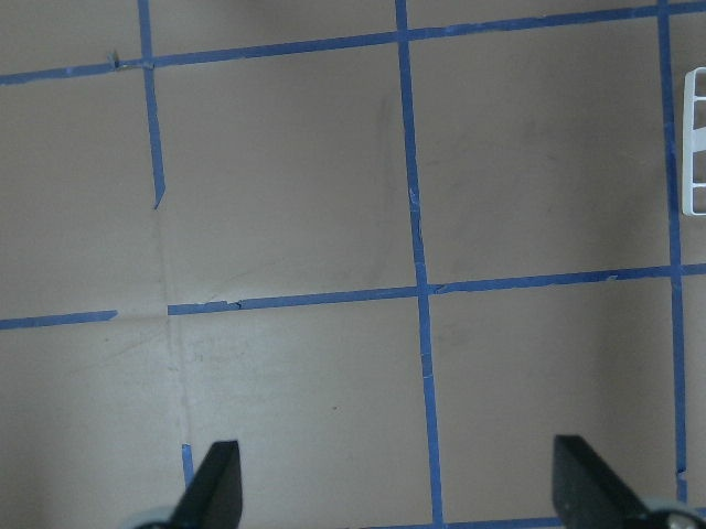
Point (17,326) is 0.0 inches above the table.
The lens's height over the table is 19.3 inches.
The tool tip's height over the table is 13.2 inches.
